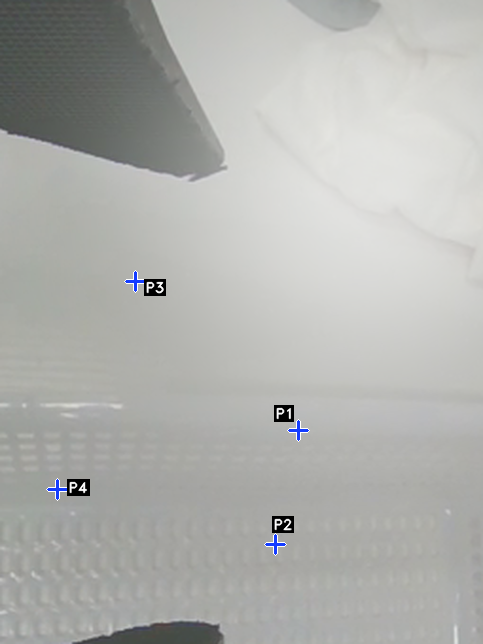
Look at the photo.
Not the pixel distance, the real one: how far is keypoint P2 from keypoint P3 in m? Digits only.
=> 0.167
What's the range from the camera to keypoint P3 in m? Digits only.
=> 0.430
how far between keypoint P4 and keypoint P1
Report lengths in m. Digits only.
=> 0.136
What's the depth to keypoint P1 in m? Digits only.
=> 0.327
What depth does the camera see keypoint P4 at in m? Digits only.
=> 0.382
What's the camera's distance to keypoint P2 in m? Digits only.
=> 0.403
